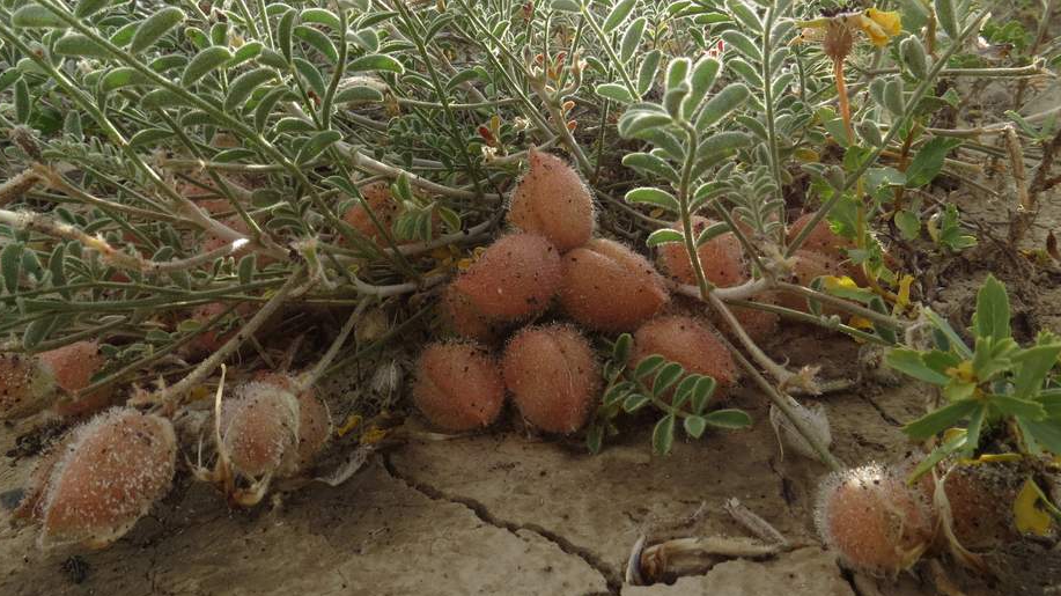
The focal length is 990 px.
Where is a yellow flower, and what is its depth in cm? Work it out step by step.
Location: (850, 29)
Opposite edges: (798, 36), (899, 24)
Span in pixels = √((899 − 798)² + (36 − 24)²) = 102 px
Physical span ≈ 2.2 cm
Depth = focal length × physical span ÷ span in pixels = 990 × 2.2 ÷ 102 = 21.4 cm
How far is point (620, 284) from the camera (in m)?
0.261
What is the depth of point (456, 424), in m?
0.265
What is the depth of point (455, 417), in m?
0.263
